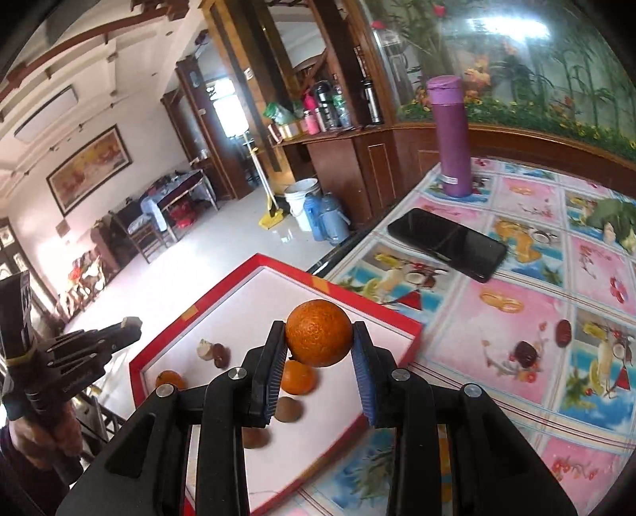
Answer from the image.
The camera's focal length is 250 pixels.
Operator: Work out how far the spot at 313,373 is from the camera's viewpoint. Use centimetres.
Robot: 18.9
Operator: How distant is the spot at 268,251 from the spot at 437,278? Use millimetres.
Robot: 1814
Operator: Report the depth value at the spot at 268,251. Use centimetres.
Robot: 199.1
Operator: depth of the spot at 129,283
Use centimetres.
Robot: 258.2
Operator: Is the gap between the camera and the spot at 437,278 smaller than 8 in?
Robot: no
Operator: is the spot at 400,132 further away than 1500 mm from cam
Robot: no
